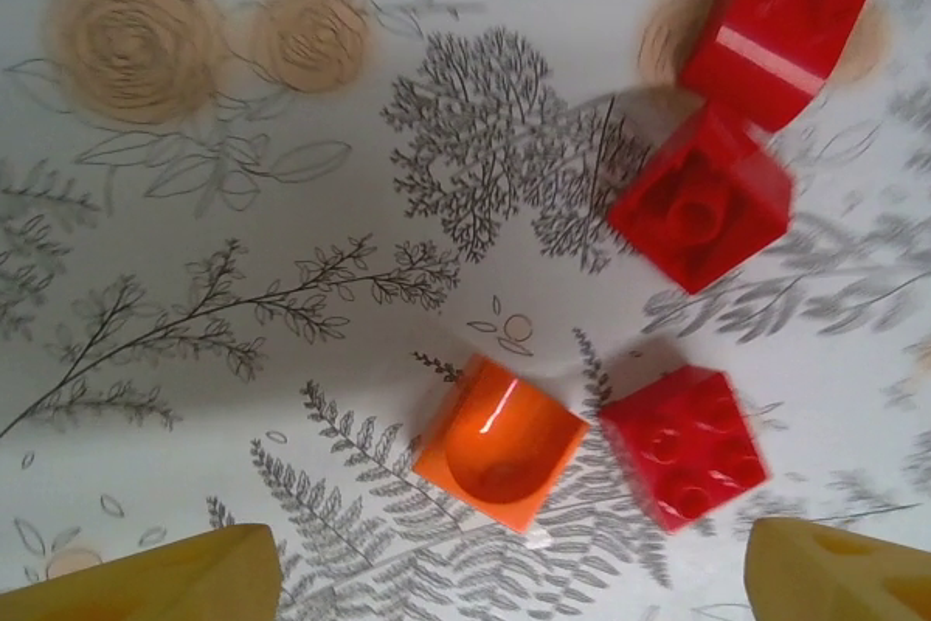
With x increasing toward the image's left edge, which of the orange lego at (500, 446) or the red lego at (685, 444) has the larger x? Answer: the orange lego
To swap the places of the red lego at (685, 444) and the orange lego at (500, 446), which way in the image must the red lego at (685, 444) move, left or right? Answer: left
